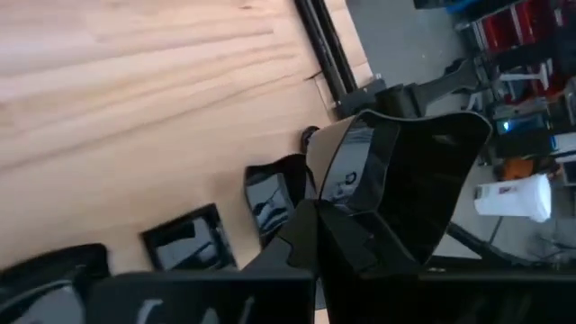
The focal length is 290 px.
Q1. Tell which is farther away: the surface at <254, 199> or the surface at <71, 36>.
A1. surface at <71, 36>

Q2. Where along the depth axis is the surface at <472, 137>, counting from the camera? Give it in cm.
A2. 11.9

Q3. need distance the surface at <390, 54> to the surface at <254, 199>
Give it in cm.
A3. 250.0

